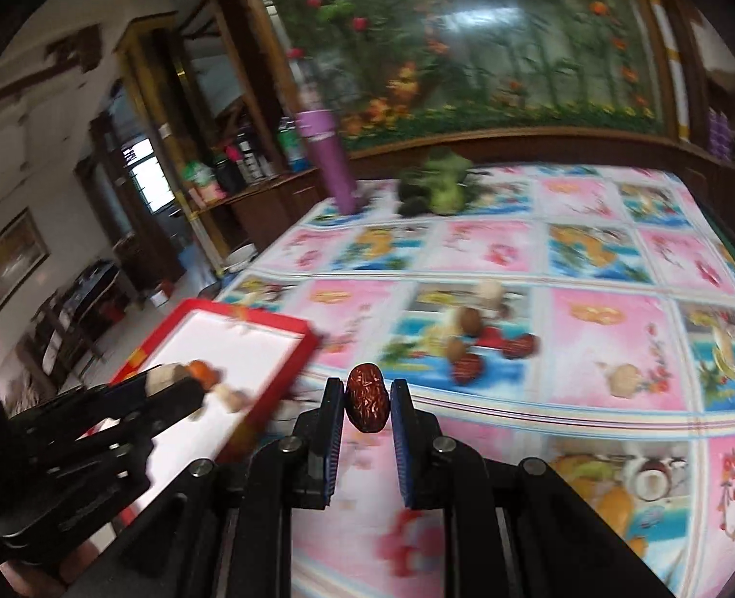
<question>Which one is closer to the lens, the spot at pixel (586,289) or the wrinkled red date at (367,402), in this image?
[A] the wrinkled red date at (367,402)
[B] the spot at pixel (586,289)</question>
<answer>A</answer>
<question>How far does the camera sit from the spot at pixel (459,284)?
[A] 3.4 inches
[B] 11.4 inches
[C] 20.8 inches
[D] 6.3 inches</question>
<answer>B</answer>
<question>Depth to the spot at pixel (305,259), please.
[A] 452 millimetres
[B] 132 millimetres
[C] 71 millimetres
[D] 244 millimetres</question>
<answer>A</answer>
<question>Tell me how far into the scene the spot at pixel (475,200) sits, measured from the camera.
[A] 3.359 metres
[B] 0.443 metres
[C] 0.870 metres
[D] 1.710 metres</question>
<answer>B</answer>
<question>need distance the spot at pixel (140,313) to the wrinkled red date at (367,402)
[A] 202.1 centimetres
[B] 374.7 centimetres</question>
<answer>B</answer>
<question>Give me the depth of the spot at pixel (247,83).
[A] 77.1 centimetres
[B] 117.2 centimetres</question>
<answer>B</answer>
